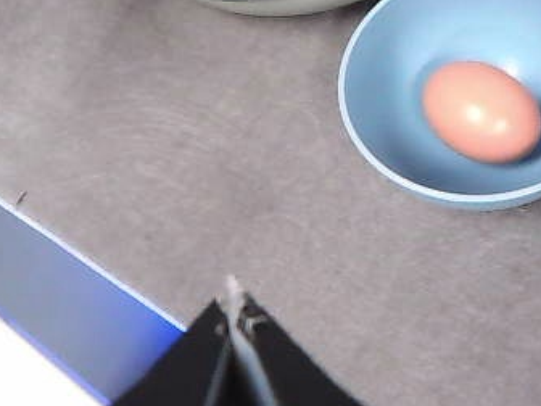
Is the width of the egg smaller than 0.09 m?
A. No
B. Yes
B
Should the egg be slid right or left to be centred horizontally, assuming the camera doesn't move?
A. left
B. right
A
